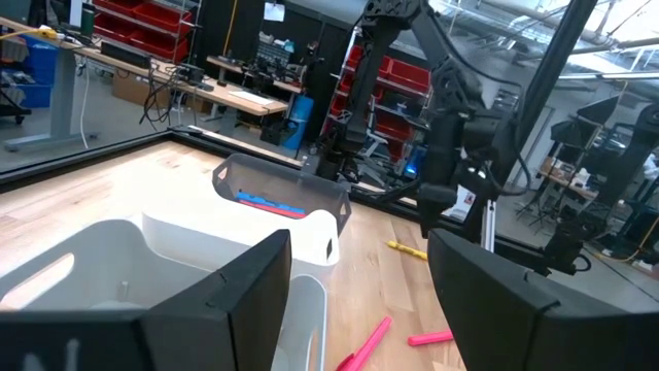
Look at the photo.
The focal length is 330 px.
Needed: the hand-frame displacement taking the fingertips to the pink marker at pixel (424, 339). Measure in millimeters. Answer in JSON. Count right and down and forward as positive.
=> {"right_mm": 96, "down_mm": 239, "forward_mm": 205}
